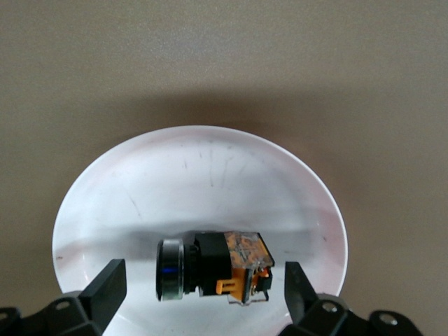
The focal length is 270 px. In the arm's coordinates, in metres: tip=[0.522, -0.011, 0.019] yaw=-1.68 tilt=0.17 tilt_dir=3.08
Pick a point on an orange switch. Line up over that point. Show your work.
Orange switch: at (213, 269)
Spot straight below the gripper: (207, 268)
Error right in the picture ~ 0.005 m
Error up in the picture ~ 0.005 m
Picture right, in the arm's axes = (cos(yaw), sin(yaw)) = (cos(-1.68), sin(-1.68)) = (-0.109, -0.994)
Picture up, in the arm's axes = (-sin(yaw), cos(yaw)) = (0.994, -0.109)
Move = error right * picture right + error up * picture up = 0.005 * (-0.109, -0.994) + 0.005 * (0.994, -0.109) = (0.004, -0.006) m
New position = tip + move = (0.522, -0.011) + (0.004, -0.006) = (0.526, -0.017) m
Distance to move = sqrt(0.004**2 + (-0.006)**2) = 0.007 m
Already lined up (within 0.02 m)? 0.007 < 0.02, so yes
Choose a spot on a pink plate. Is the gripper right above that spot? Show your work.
Pink plate: at (202, 176)
Spot straight below the gripper: (207, 268)
Error right in the picture ~ -0.003 m
Error up in the picture ~ 0.051 m
Picture right, in the arm's axes = (cos(yaw), sin(yaw)) = (cos(-1.68), sin(-1.68)) = (-0.109, -0.994)
Picture up, in the arm's axes = (-sin(yaw), cos(yaw)) = (0.994, -0.109)
Move = error right * picture right + error up * picture up = -0.003 * (-0.109, -0.994) + 0.051 * (0.994, -0.109) = (0.051, -0.003) m
New position = tip + move = (0.522, -0.011) + (0.051, -0.003) = (0.573, -0.014) m
Distance to move = sqrt(0.051**2 + (-0.003)**2) = 0.051 m
Lined up (within 0.02 m)? 0.051 >= 0.02, so no
